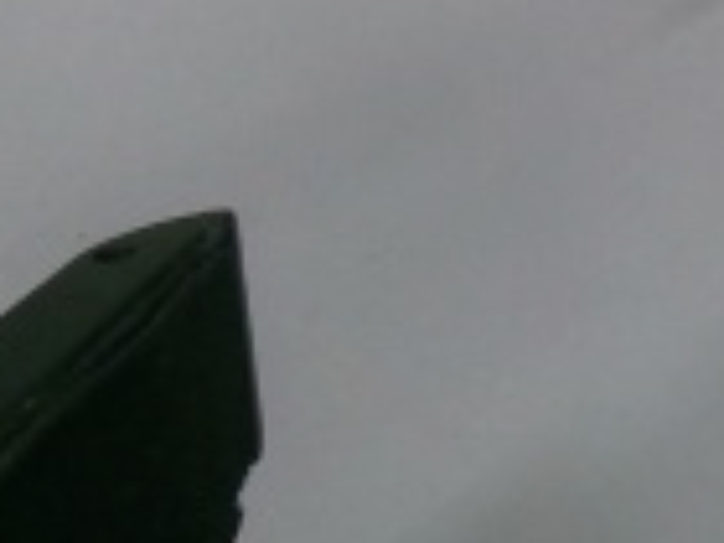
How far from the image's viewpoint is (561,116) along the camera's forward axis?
0.177 meters

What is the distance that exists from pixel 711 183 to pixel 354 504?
72 millimetres

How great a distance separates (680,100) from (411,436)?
0.072 m

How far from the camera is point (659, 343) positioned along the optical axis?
0.503 ft

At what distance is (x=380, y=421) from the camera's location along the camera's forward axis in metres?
0.152

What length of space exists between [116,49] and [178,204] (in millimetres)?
34

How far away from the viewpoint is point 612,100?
0.178 m

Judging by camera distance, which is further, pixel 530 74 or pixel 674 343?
pixel 530 74

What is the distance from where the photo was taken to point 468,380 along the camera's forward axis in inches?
6.05

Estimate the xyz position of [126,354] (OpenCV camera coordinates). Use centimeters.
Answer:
(-1.4, 0.5, 7.7)

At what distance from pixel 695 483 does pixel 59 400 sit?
9.5cm

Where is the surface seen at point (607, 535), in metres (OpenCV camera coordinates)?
(0.031, 0.033, 0.140)

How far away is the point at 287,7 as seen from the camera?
0.640ft

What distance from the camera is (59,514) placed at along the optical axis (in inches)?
2.79

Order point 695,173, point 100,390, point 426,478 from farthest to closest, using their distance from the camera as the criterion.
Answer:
point 695,173, point 426,478, point 100,390

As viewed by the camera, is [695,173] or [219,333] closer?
[219,333]

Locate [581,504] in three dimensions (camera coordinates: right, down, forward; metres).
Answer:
(0.028, 0.030, 0.142)

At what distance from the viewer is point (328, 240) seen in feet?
0.551

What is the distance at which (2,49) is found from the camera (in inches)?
7.62

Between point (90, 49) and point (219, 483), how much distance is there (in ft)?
0.394

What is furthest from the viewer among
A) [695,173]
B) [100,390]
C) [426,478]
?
[695,173]

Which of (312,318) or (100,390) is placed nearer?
(100,390)
